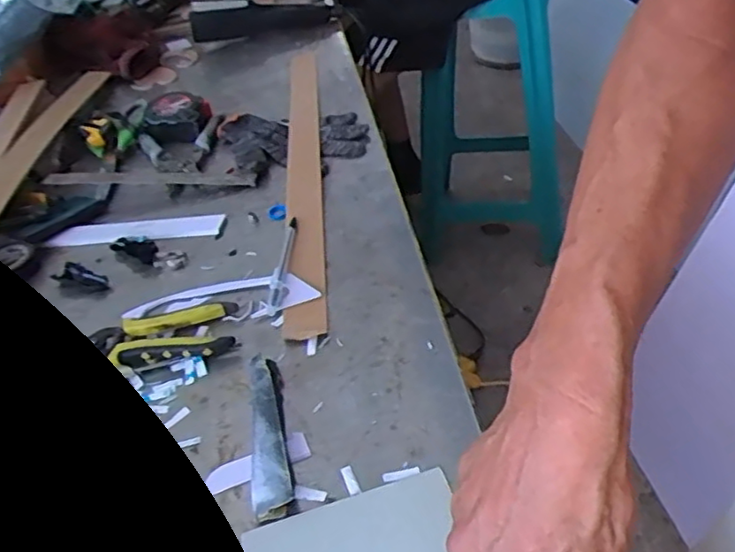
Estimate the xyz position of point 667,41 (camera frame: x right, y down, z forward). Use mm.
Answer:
(132, -103, 290)

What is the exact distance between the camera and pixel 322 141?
0.822 meters

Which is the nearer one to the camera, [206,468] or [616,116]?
[616,116]

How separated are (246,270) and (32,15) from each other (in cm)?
56.2

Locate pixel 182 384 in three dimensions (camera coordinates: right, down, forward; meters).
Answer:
(-0.151, 0.088, 0.539)

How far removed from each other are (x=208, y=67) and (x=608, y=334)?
958 millimetres

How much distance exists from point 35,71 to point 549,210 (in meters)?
1.316

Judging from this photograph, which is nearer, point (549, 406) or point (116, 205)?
point (549, 406)

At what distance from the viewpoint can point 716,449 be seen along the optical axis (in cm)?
86.3

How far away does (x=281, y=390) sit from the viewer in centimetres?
51.6

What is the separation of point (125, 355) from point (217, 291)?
0.349 feet

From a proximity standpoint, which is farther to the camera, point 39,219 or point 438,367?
point 39,219

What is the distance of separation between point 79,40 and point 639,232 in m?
1.069

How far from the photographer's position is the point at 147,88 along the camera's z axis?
1.024 metres

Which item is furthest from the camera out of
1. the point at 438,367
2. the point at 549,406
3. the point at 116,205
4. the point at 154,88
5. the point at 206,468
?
the point at 154,88

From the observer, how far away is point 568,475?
0.267 metres

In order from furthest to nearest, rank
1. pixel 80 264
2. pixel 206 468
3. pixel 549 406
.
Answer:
pixel 80 264, pixel 206 468, pixel 549 406

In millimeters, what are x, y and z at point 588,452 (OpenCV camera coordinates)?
(88, 70, 264)

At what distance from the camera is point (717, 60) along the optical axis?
282 mm

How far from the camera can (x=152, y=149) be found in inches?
33.31

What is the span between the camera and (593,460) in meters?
0.264

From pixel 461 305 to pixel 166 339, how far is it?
46.24 inches

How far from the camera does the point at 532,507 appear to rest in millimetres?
275
